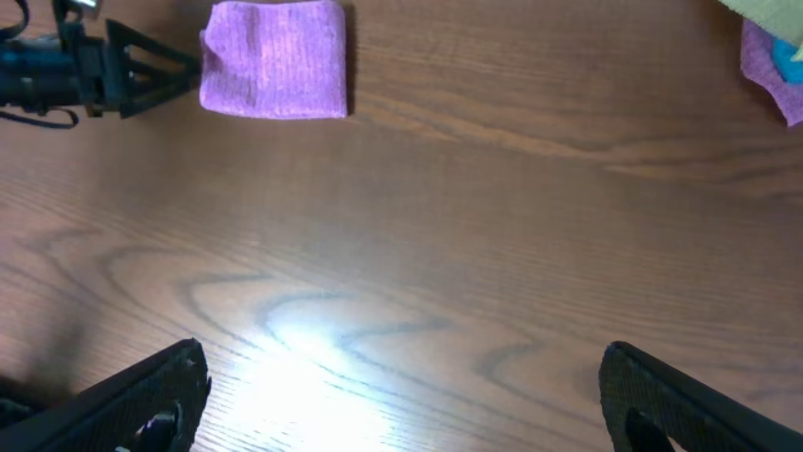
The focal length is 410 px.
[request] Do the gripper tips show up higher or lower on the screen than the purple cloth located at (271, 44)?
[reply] In the photo, the gripper tips appear lower than the purple cloth located at (271, 44).
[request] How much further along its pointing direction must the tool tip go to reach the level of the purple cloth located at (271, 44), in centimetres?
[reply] The purple cloth located at (271, 44) is 38.8 cm ahead.
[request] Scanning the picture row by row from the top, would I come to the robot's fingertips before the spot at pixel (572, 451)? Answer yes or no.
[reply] Yes.
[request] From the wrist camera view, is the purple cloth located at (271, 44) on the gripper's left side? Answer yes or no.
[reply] Yes
